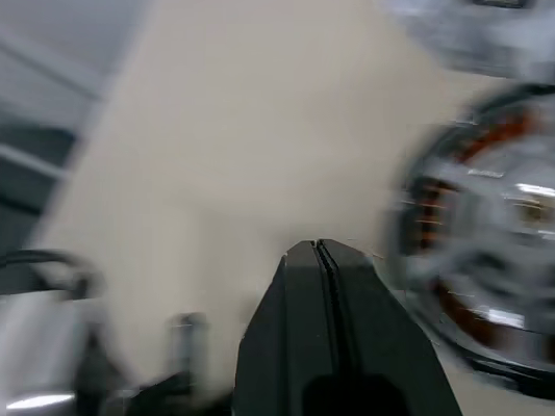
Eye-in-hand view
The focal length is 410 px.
The 3D distance between the surface at (369, 347) and the surface at (443, 173) comes to 89 millimeters.
Of the two, the surface at (507, 255) and the surface at (369, 347), the farther is the surface at (507, 255).
The depth at the surface at (509, 35) is 126 millimeters.
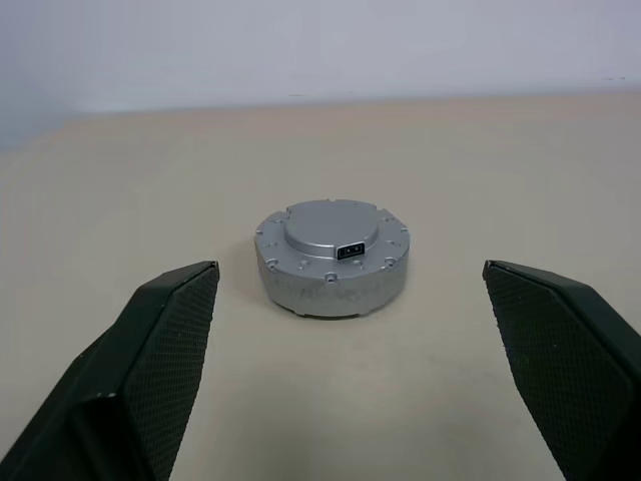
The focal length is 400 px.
The 3D distance between the surface at (307, 223) and the surface at (202, 292) comes to 142 millimeters.
Of the two, the surface at (548, 307) and the surface at (412, 305), the farther is the surface at (412, 305).
The depth at the surface at (372, 313) is 211 millimeters.
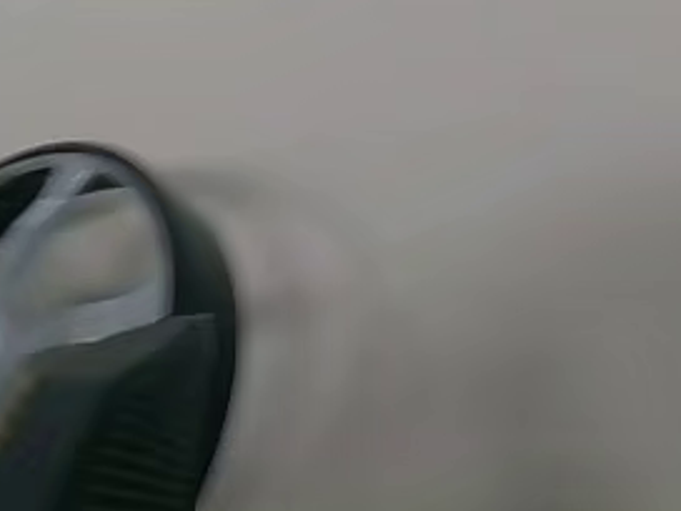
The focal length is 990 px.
The 3D distance between the surface at (329, 439) and the surface at (351, 409) comes to 6 millimeters.
Of the two, the surface at (316, 424) and the surface at (294, 276), the farther is the surface at (294, 276).
The depth at the surface at (301, 399) is 152 millimeters.
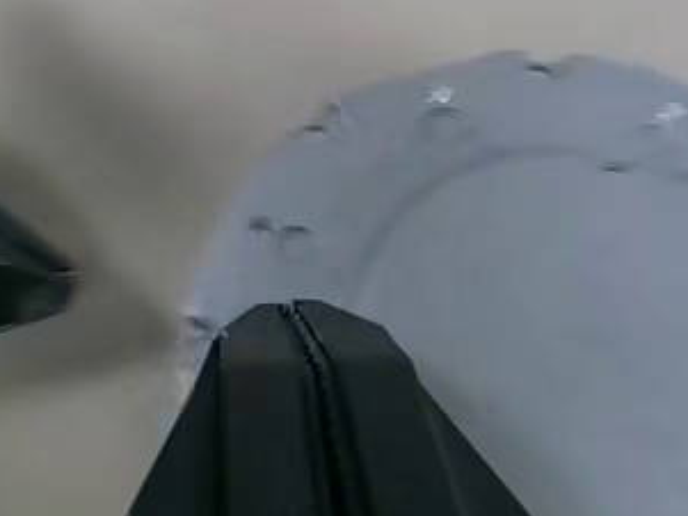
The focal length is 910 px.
The 3D distance between the surface at (197, 405) and the surface at (458, 382) comes to 40 millimeters.
Of the two, the surface at (458, 382) and the surface at (197, 405), the farther is the surface at (458, 382).
The depth at the surface at (616, 373) is 108 millimeters.
